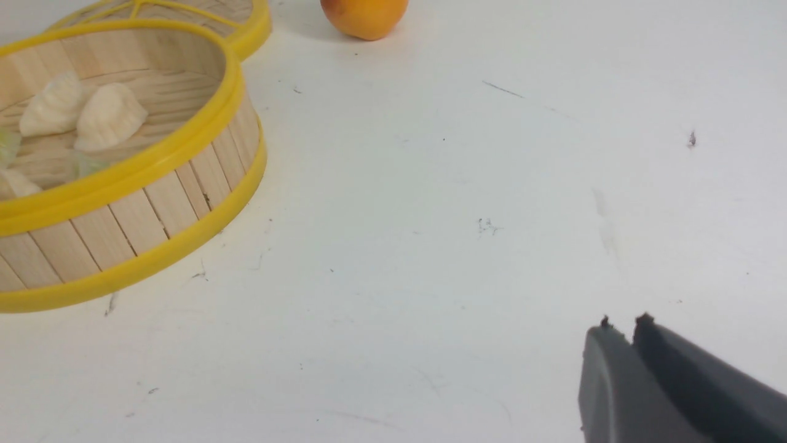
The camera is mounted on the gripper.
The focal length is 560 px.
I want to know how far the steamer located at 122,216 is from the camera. 285mm.
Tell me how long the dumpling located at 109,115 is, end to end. 51mm.
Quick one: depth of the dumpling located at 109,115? 357mm.
